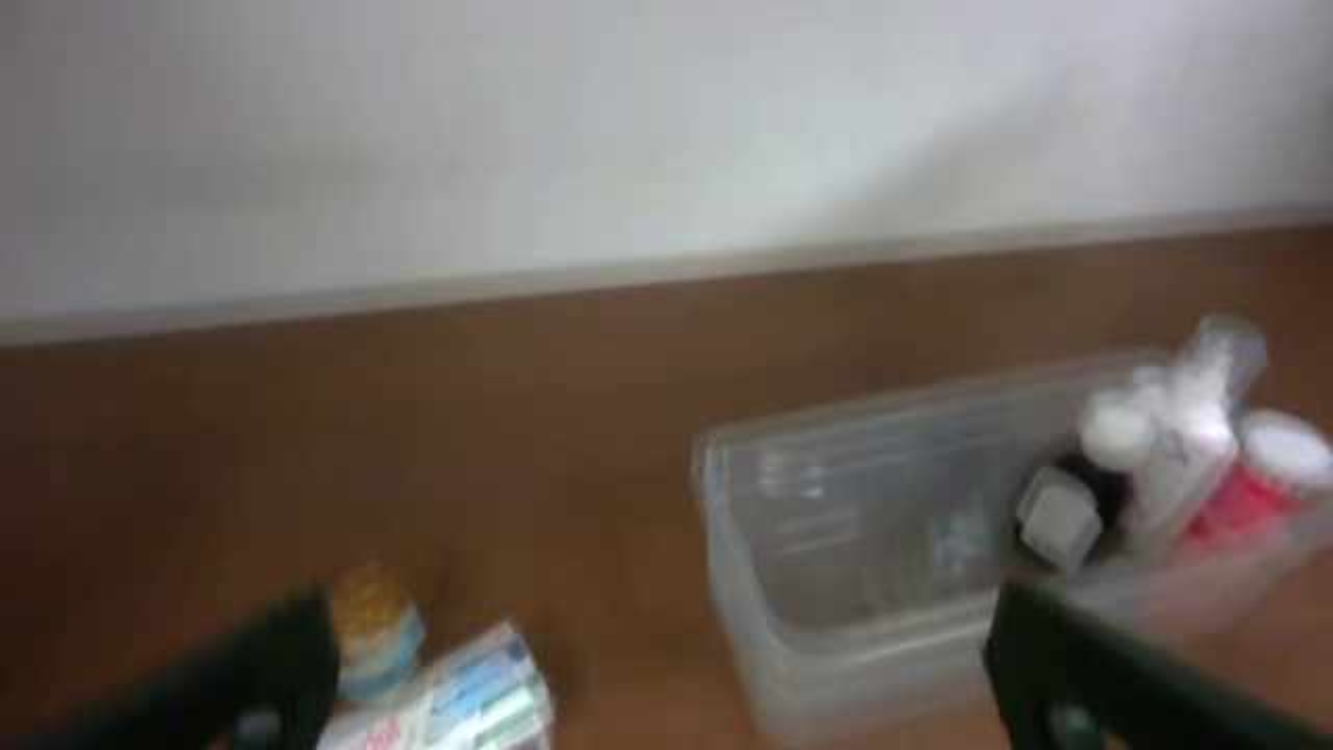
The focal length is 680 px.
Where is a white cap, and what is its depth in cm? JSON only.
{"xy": [1117, 428], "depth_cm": 36.0}
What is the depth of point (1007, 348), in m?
0.60
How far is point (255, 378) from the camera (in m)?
0.56
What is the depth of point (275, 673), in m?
0.08
